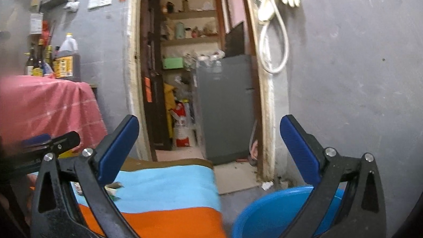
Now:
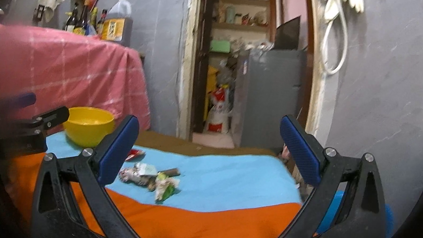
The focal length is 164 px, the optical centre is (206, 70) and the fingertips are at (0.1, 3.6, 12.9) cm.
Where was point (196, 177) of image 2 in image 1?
[132, 187]
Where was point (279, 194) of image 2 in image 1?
[192, 200]
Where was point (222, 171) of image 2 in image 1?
[154, 180]
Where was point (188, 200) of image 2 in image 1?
[122, 204]
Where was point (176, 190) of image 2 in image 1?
[115, 197]
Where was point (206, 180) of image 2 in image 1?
[139, 189]
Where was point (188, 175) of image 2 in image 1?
[127, 186]
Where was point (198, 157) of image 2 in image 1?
[137, 171]
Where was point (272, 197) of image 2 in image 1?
[185, 202]
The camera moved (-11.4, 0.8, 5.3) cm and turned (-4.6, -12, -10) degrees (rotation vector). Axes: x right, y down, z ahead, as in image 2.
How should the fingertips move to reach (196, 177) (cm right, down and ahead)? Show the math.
Same point in image 1: (132, 187)
Lens distortion: too large to triangulate
Estimated depth ≈ 23.7 cm
Right of the camera ≈ -1.7 cm
Down from the camera ≈ 18.4 cm
From the fingertips = (right, down, depth) - fingertips = (-1.7, 18.4, 23.7) - (0.1, 3.6, 12.9) = (-1.8, 14.8, 10.8) cm
If I closed now, would that point be between the fingertips? no
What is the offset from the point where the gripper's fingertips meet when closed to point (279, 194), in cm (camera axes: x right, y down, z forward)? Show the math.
Same point in image 1: (192, 200)
Lens distortion: too large to triangulate
Estimated depth ≈ 16.4 cm
Right of the camera ≈ 10.2 cm
Down from the camera ≈ 17.6 cm
From the fingertips = (right, down, depth) - fingertips = (10.2, 17.6, 16.4) - (0.1, 3.6, 12.9) = (10.1, 14.0, 3.5) cm
If I closed now, would that point be between the fingertips? no
